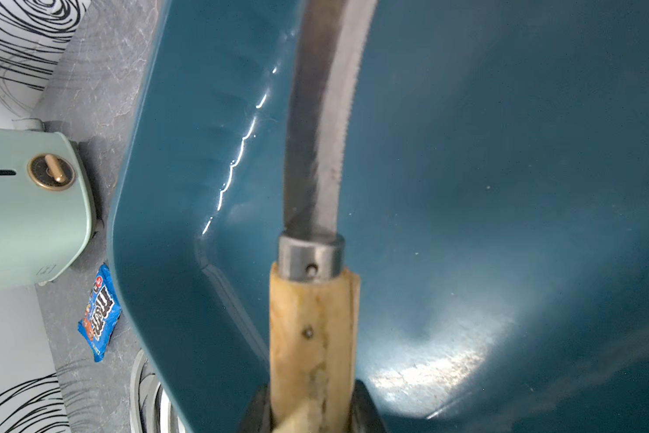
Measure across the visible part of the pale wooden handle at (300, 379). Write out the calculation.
Real span ≈ 2.1 cm
Opposite edges: (270, 379), (353, 379)
Span in pixels = 353 − 270 = 83 px
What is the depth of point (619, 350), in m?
0.11
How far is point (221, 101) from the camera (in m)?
0.18
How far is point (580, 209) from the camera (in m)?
0.12
